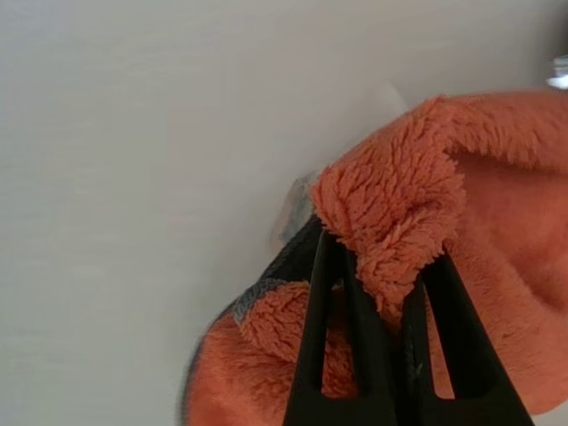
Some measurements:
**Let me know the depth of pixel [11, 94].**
9.3 in

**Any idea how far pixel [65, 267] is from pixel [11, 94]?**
2.9 in

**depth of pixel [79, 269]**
9.4 in

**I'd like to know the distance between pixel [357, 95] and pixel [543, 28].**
3.1 in

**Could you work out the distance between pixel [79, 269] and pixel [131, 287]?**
0.9 in

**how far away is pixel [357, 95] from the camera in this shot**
9.3 in

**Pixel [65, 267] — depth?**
9.4 in

